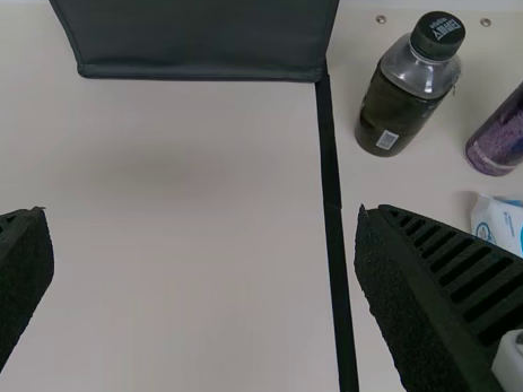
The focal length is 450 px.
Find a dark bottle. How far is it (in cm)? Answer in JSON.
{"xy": [419, 69], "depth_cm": 38.7}
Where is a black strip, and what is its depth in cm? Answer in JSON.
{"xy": [327, 129], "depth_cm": 51.7}
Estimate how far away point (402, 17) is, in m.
0.597
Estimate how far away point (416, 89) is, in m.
0.397
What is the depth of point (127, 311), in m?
0.428
